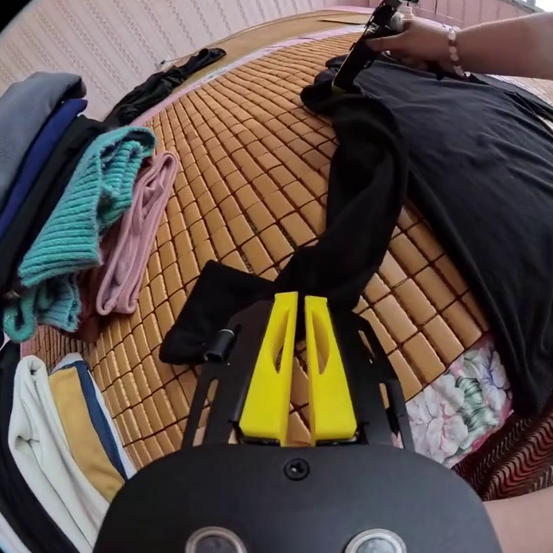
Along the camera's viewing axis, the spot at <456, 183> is 0.20 meters out.
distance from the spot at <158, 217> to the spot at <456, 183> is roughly 0.43 meters
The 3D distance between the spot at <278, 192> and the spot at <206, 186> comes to 0.13 meters.
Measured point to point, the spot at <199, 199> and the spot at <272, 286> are 0.20 meters apart.
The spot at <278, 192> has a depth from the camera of 0.28 meters.
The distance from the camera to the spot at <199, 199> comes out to 0.33 meters.
